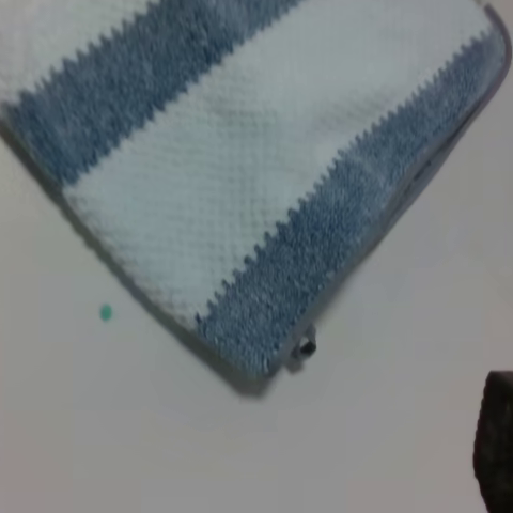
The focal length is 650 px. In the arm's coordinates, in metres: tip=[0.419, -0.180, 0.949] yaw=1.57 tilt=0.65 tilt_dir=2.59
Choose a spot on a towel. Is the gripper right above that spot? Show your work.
Towel: at (236, 144)
Going straight down, the gripper lands at: (42, 380)
Gap right in the image: about 0.094 m
Gap up in the image: about 0.122 m
Image right, in the arm's axes = (cos(yaw), sin(yaw)) = (cos(1.57), sin(1.57)) = (0.001, 1.000)
Image up, in the arm's axes = (-sin(yaw), cos(yaw)) = (-1.000, 0.001)
Move = gap right * image right + gap up * image up = 0.094 * (0.001, 1.000) + 0.122 * (-1.000, 0.001) = (-0.122, 0.094) m
Goal = tip + move = (0.419, -0.180) + (-0.122, 0.094) = (0.297, -0.086) m
Distance to move = sqrt((-0.122)^2 + 0.094^2) = 0.154 m
Lined up (within 0.02 m)? 0.154 >= 0.02, so no
